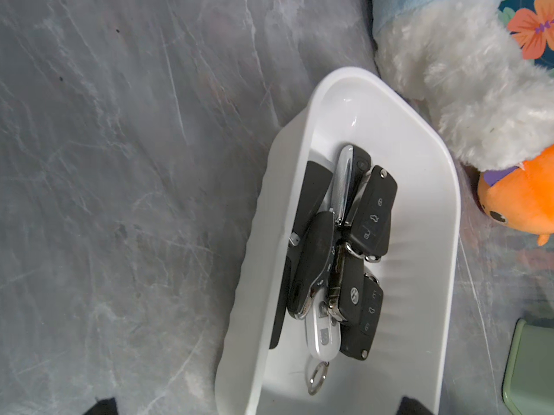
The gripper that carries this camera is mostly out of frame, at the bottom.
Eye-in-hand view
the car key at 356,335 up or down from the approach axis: down
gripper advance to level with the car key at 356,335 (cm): 12
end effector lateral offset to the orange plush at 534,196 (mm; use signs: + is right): 297
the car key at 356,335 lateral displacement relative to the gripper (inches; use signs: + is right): 3
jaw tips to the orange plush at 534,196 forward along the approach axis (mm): 245
